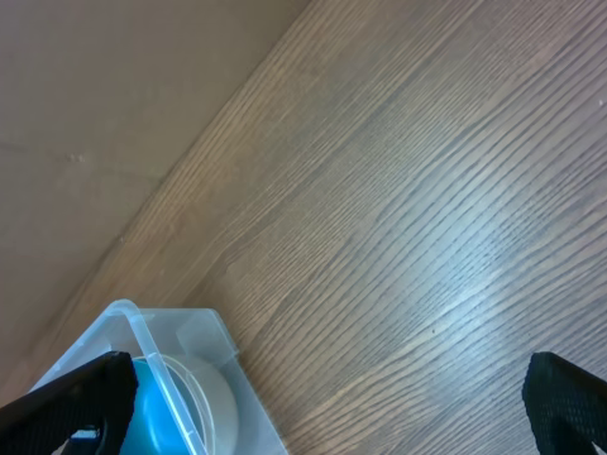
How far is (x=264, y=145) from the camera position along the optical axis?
1.686 ft

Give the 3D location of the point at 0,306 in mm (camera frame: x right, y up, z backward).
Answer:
(-438, -115, -613)

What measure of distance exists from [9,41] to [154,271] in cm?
32.7

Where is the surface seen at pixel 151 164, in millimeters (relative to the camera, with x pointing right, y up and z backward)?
(-205, 85, -563)

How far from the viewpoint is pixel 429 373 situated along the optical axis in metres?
0.395

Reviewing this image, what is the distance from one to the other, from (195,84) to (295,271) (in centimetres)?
25.6

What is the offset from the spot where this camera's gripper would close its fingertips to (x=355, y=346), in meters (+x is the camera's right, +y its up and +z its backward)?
(0.052, -0.093, -0.341)

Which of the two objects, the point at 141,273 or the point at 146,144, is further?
the point at 141,273

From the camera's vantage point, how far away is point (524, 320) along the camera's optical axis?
356 millimetres

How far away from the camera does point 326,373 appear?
45.1 centimetres

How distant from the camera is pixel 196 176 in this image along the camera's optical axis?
22.34 inches

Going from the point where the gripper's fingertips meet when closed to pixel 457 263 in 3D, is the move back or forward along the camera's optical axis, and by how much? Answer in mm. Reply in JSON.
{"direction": "forward", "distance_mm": 295}

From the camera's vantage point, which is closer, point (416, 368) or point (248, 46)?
point (416, 368)

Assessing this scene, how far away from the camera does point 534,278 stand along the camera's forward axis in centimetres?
35.4

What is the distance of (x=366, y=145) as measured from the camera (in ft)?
1.461

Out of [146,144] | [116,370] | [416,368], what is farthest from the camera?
[146,144]

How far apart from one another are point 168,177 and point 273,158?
17.9cm

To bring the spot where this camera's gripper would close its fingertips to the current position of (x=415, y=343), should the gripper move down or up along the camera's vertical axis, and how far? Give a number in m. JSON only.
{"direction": "down", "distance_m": 0.081}

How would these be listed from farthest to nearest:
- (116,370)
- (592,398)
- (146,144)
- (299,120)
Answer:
(146,144) > (299,120) > (116,370) > (592,398)

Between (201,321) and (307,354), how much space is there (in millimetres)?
151

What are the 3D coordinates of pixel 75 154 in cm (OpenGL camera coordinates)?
(-26.3, 8.4, -48.5)

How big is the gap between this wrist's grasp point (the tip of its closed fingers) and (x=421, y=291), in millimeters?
331

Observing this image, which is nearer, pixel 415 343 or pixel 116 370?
pixel 116 370

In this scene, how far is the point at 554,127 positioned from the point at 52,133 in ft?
1.643

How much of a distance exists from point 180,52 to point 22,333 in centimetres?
54.3

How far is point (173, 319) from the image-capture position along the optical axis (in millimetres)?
504

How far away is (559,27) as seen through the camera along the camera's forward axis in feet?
1.170
